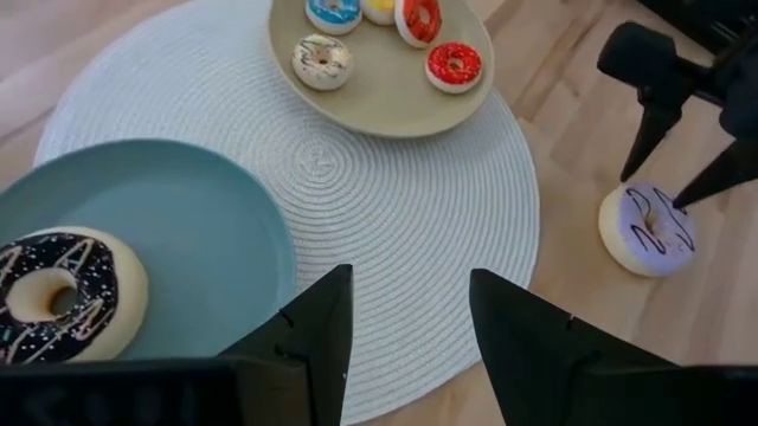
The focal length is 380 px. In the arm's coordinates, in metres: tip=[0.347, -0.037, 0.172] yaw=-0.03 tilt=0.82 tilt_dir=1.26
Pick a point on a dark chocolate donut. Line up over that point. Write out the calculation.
Dark chocolate donut: pixel (60, 296)
Going straight down, the gripper lands at: (328, 344)
Error right in the image ≈ -0.152 m
Error up in the image ≈ 0.018 m
Image right, in the arm's axes = (cos(yaw), sin(yaw)) = (cos(-0.03), sin(-0.03)) = (1.000, -0.030)
Image up, in the arm's axes = (-sin(yaw), cos(yaw)) = (0.030, 1.000)
Move = error right × image right + error up × image up = -0.152 × (1.000, -0.030) + 0.018 × (0.030, 1.000) = (-0.151, 0.023) m
Target = tip + move = (0.347, -0.037) + (-0.151, 0.023) = (0.196, -0.014) m
Length of the move = √((-0.151)² + 0.023²) = 0.153 m
Already lined up (within 0.02 m)? 0.153 ≥ 0.02, so no
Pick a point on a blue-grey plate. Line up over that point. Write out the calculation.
Blue-grey plate: pixel (201, 226)
Going straight down, the gripper lands at: (328, 344)
Error right in the image ≈ -0.090 m
Error up in the image ≈ 0.073 m
Image right, in the arm's axes = (cos(yaw), sin(yaw)) = (cos(-0.03), sin(-0.03)) = (1.000, -0.030)
Image up, in the arm's axes = (-sin(yaw), cos(yaw)) = (0.030, 1.000)
Move = error right × image right + error up × image up = -0.090 × (1.000, -0.030) + 0.073 × (0.030, 1.000) = (-0.088, 0.076) m
Target = tip + move = (0.347, -0.037) + (-0.088, 0.076) = (0.259, 0.039) m
Length of the move = √((-0.088)² + 0.076²) = 0.116 m
Already lined up (within 0.02 m)? 0.116 ≥ 0.02, so no
